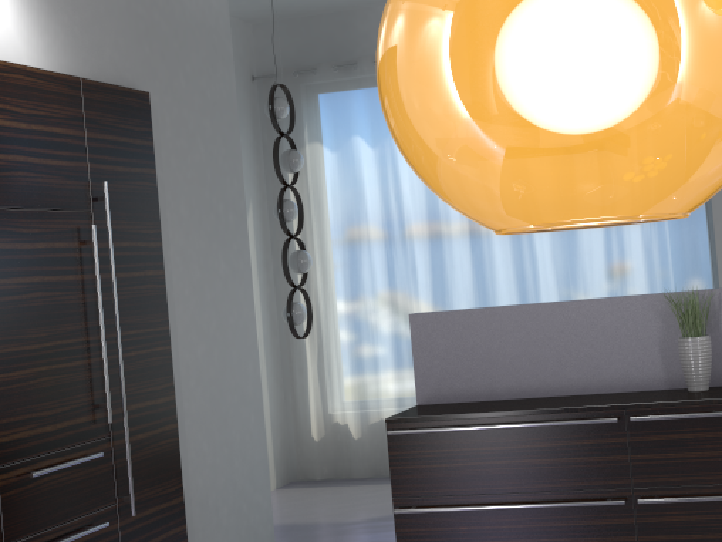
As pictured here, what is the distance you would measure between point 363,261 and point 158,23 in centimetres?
326

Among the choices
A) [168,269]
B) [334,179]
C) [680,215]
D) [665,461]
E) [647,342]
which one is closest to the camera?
[680,215]

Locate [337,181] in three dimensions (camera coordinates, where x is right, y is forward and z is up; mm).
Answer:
(-168, 9428, 666)

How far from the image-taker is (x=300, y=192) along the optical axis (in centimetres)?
954

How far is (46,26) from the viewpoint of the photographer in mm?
5663

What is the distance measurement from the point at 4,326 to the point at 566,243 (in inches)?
185

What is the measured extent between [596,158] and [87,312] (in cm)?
490

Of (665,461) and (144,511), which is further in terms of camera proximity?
(144,511)

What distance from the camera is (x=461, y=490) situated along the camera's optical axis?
221 inches

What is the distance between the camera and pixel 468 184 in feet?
3.39

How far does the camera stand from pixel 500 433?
5.55 metres

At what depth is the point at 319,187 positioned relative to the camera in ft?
31.3

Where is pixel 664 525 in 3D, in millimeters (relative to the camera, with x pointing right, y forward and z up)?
(1296, 5310, -1091)

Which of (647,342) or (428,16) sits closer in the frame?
(428,16)

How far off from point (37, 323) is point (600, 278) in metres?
4.57

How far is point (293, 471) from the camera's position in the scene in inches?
383

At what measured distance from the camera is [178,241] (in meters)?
6.61

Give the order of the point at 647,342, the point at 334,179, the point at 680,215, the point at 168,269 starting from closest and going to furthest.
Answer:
1. the point at 680,215
2. the point at 647,342
3. the point at 168,269
4. the point at 334,179

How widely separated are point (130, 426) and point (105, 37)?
5.99 feet

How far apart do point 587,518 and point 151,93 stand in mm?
3015

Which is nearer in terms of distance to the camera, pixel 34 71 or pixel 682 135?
pixel 682 135

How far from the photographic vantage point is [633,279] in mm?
8731

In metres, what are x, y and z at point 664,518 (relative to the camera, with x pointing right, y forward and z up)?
(1.30, 5.31, -1.06)
